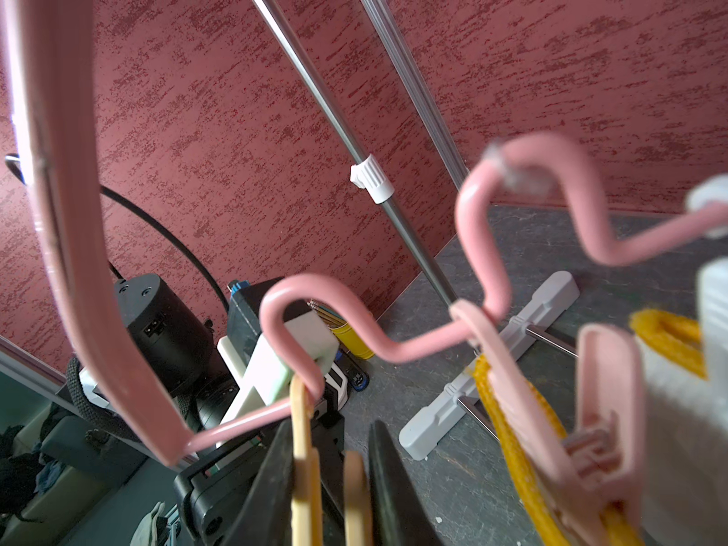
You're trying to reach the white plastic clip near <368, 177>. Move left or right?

right

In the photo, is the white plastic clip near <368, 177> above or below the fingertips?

above

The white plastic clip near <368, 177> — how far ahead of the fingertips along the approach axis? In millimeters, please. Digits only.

309

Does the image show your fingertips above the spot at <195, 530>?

yes

